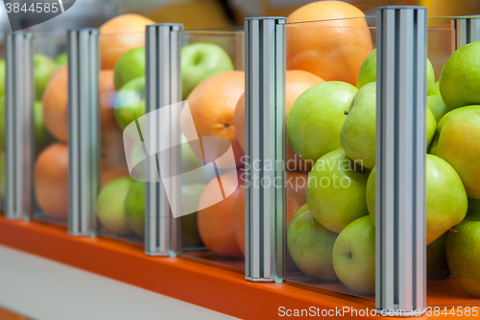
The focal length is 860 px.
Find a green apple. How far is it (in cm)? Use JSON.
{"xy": [436, 197], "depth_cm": 75.6}
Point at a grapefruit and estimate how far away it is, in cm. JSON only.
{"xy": [292, 95], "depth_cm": 86.6}
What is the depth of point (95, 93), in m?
1.124
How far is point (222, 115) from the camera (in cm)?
94.7
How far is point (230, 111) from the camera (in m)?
0.945
